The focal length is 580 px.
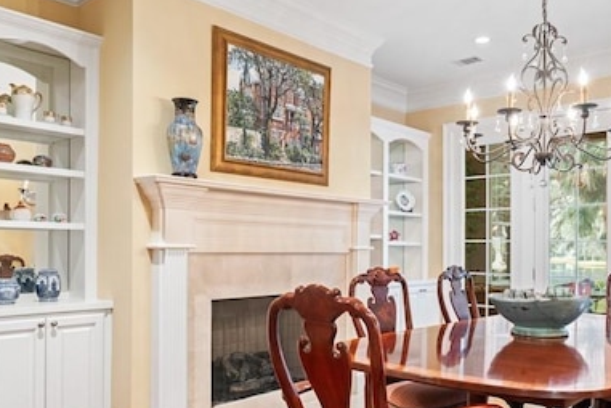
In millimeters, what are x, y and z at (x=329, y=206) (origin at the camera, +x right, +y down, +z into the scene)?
(187, 21, 4344)

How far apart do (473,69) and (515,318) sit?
3.62 meters

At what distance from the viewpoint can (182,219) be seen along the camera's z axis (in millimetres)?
3469

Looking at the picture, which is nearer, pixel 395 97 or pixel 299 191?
pixel 299 191

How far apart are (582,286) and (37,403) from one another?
3573 millimetres

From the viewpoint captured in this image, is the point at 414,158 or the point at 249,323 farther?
the point at 414,158

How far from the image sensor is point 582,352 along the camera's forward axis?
7.23 feet

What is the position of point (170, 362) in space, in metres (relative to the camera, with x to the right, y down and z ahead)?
(-0.77, 0.91, 3.39)

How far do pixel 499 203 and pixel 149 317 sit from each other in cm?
366

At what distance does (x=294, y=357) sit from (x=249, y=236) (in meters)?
1.17

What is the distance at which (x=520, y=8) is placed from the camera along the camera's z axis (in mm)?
4111

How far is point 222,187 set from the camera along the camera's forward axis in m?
3.59

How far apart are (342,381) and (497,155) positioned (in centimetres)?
468

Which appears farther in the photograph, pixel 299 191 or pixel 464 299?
pixel 299 191

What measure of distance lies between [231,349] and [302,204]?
110 cm

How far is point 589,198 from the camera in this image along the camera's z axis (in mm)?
4994

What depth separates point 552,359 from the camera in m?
2.09

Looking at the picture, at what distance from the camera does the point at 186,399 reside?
348cm

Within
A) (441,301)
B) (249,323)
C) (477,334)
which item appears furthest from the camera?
(249,323)

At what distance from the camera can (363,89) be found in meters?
4.80

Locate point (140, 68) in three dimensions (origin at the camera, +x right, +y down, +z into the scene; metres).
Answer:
(-0.92, -0.76, 3.45)

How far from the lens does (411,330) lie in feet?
9.41

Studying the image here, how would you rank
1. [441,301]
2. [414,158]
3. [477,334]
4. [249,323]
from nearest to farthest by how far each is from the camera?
[477,334] → [441,301] → [249,323] → [414,158]
